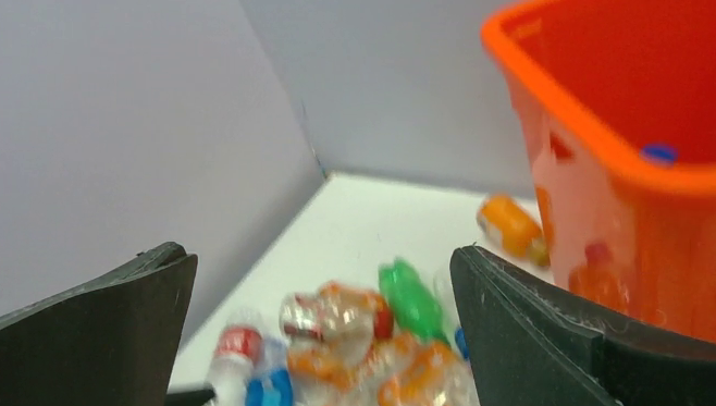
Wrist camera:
Does the surface at (323, 250) lie beyond 50 cm of the camera? Answer: Yes.
Depth to the surface at (132, 115), please. Answer: The surface at (132, 115) sits about 69.5 cm away.
Judging by depth only, is the surface at (441, 57) nearer to the viewer than the surface at (377, 376)? Answer: No.
Tell me which of the surface at (661, 270) and the surface at (434, 174) sits nearer to the lens. Answer: It looks like the surface at (661, 270) is nearer.
